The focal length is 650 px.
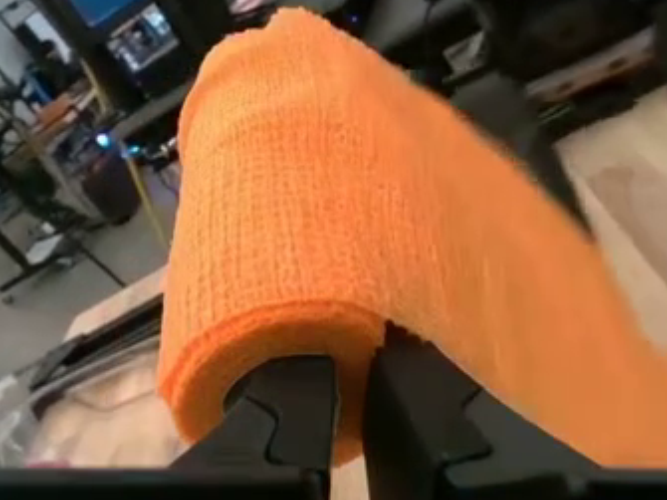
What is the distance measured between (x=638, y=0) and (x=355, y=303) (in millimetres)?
210

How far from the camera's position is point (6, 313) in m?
4.113

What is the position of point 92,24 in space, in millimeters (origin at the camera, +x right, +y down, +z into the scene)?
(-334, -311, 858)

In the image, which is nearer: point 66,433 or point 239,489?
point 239,489

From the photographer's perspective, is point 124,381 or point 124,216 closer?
point 124,381

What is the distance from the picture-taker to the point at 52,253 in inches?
163.53

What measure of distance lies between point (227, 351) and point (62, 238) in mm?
4471

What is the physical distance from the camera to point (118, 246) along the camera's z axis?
3877mm

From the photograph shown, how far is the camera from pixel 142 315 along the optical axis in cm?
70.1

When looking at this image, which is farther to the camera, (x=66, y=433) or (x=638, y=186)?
(x=66, y=433)

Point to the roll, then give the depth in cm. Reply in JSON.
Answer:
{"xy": [313, 343], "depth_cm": 8.6}

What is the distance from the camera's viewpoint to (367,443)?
0.294ft

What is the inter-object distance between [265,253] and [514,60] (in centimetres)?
19.8

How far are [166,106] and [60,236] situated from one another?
11.747 ft

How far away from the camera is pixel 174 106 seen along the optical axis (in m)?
0.974

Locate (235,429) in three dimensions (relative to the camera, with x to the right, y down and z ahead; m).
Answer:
(-0.010, 0.018, 0.064)

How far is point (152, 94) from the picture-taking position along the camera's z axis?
3.393 ft

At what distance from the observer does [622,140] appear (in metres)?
0.501
